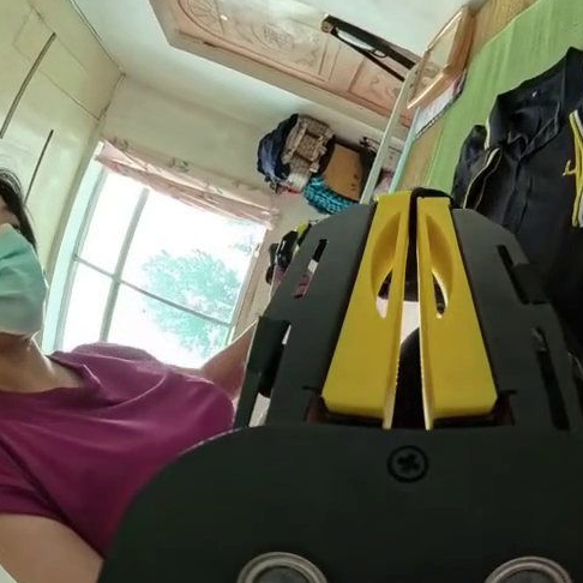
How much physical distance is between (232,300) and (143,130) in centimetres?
217.9

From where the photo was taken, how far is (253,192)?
11.660ft

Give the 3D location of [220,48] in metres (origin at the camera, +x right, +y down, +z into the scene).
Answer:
(-0.712, -1.829, 2.266)

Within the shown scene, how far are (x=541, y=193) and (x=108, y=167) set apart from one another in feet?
13.744

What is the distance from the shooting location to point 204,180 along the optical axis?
3540 millimetres

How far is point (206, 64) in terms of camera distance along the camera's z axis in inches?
96.30

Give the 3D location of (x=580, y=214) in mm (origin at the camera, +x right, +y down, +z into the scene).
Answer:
(345, -79, 296)

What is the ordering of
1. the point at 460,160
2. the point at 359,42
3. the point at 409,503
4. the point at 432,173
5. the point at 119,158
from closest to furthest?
the point at 409,503 → the point at 460,160 → the point at 432,173 → the point at 359,42 → the point at 119,158

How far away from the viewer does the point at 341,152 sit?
2817 mm

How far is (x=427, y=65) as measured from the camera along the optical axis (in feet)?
3.692

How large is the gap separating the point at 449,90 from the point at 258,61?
1.955 m

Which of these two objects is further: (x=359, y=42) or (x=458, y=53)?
(x=359, y=42)

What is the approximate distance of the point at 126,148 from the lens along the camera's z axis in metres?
3.505

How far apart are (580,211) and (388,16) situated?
137.2cm

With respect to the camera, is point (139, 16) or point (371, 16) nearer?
point (371, 16)

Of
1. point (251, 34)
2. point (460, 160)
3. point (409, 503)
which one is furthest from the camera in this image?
point (251, 34)

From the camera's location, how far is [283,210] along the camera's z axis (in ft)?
11.886

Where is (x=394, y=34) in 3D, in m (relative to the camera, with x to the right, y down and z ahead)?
(0.404, -1.184, 1.204)

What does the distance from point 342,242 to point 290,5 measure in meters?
1.999

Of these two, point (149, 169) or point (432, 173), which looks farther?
point (149, 169)

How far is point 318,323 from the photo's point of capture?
7.9 centimetres

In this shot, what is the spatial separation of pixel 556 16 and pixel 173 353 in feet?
14.962

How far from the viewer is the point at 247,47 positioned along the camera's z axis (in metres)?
2.102
